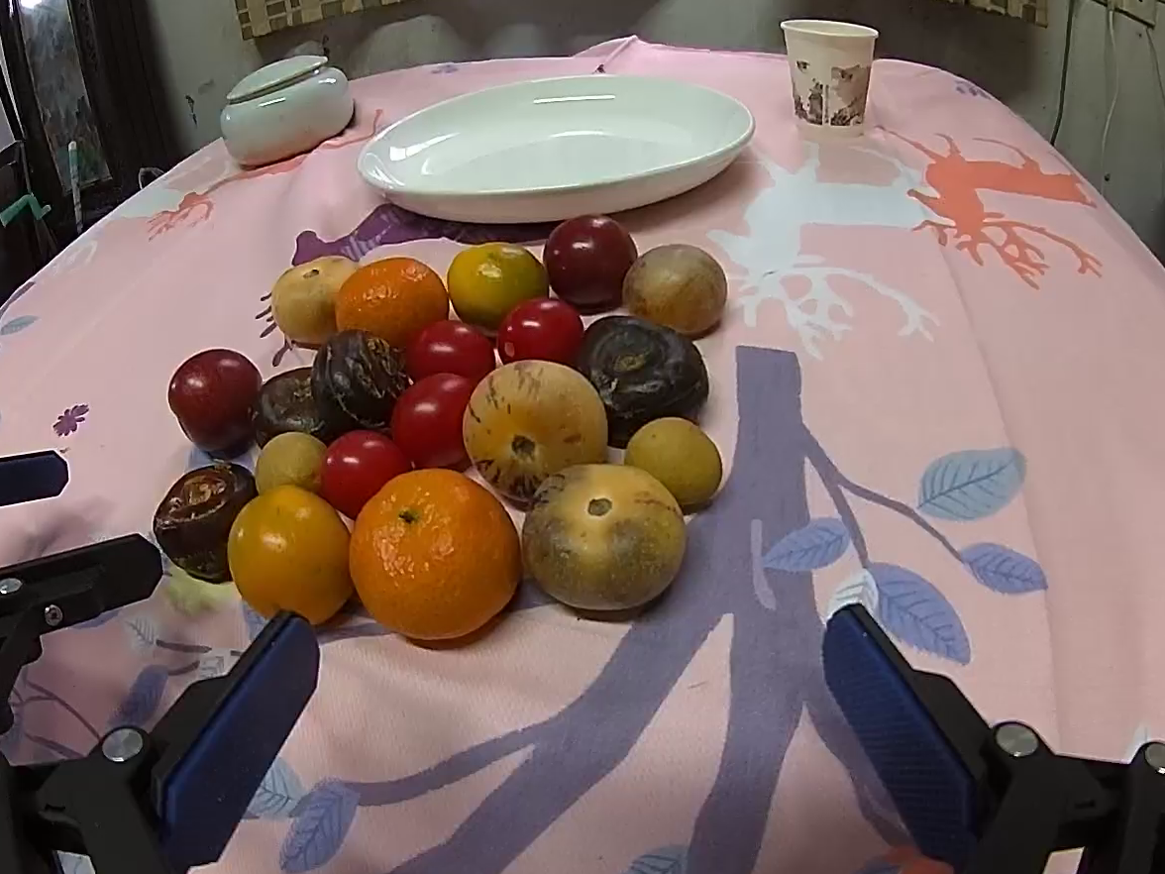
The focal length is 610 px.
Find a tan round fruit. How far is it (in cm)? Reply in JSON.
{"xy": [533, 420], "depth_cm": 16.6}
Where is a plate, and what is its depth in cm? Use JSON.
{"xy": [593, 143], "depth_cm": 39.3}
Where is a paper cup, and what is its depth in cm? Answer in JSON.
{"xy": [830, 54], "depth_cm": 33.0}
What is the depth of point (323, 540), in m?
0.149
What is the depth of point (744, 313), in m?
0.241
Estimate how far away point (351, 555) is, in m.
0.149
